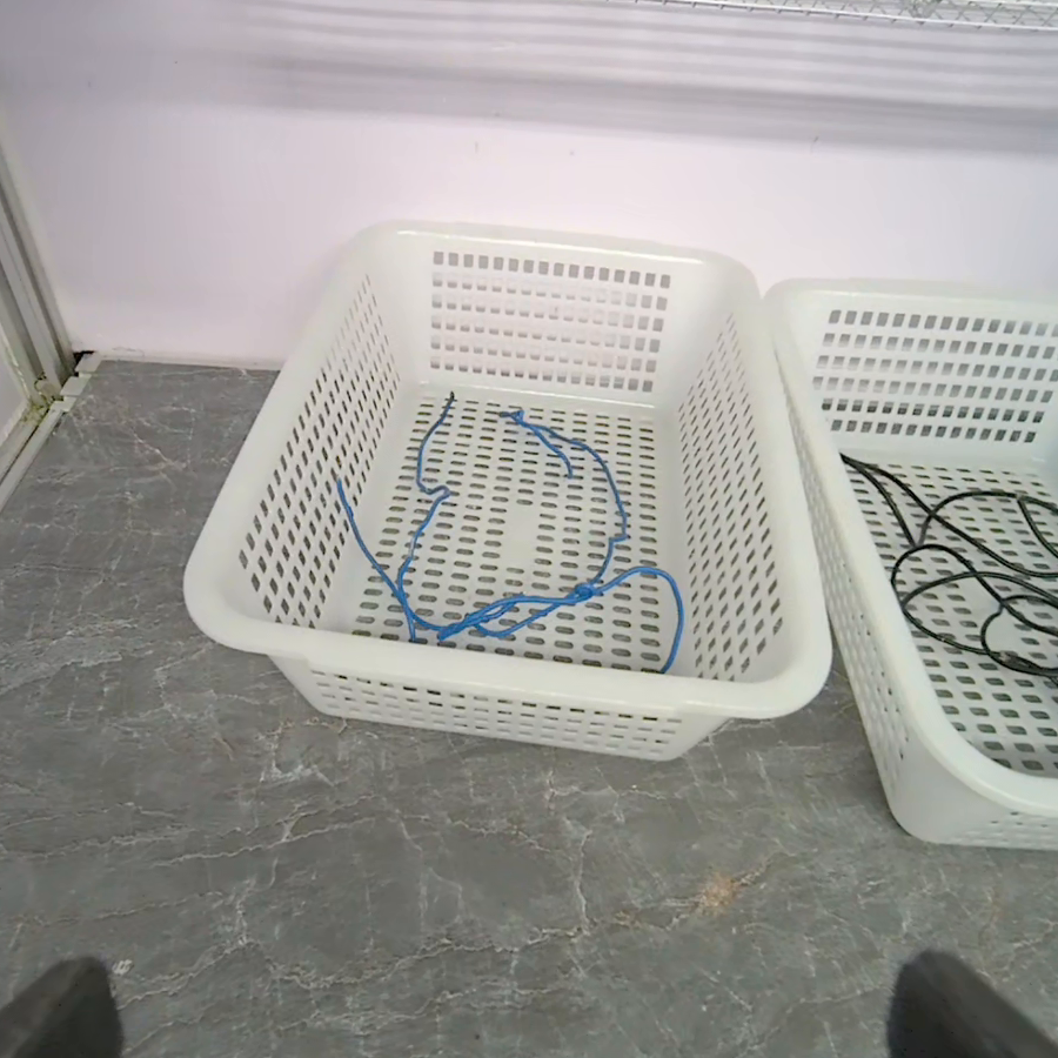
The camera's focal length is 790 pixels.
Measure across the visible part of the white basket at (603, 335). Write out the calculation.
True span ≈ 26.7 cm
Opposite edges: (242, 445), (808, 523)
Span in pixels = sqrt((808 - 242)^2 + (523 - 445)^2) = 571 px
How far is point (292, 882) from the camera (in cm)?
35.2
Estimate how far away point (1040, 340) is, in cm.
52.7
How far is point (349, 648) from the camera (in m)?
0.30
